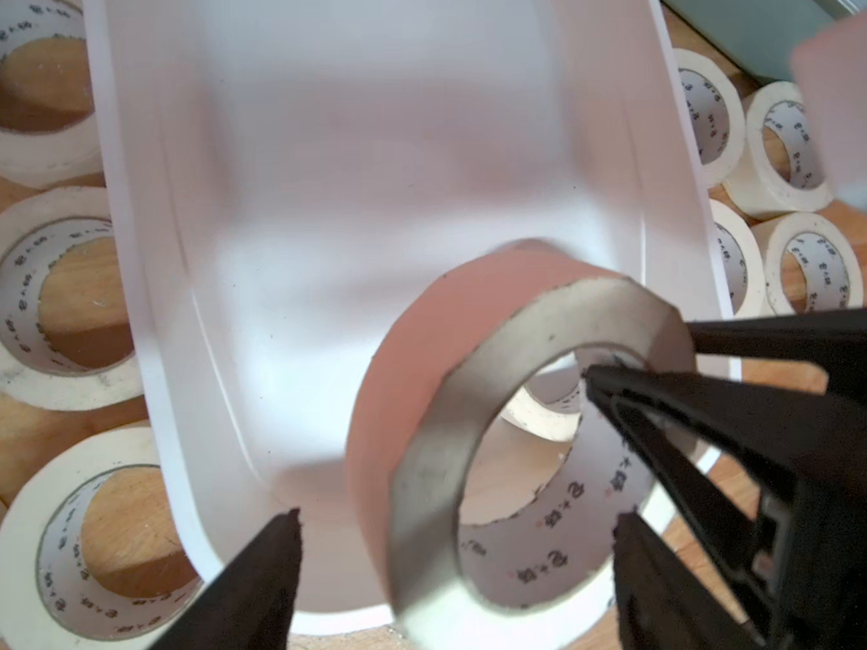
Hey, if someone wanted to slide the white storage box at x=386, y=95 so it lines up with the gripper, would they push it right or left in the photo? Right
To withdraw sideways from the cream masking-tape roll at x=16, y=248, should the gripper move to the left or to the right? Right
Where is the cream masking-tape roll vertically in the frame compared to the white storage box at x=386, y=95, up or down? Down
